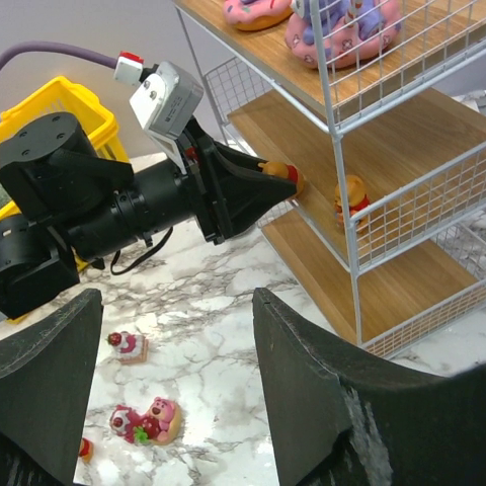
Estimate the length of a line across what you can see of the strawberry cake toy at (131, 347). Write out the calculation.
Real size ≈ 5.7 cm
Edge pixels: (113, 347), (147, 347)
Size in the image = 147 - 113 = 34 px
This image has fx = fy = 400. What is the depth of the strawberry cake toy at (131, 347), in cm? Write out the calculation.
Distance from the camera = focal length · real size / size in the image = 400 · 5.7 / 34 = 67.1 cm
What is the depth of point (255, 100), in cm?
52.8
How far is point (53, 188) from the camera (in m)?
0.291
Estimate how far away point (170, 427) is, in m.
0.549
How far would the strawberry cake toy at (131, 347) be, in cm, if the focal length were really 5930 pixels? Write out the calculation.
Distance from the camera = focal length · real size / size in the image = 5930 · 5.7 / 34 = 994.1 cm
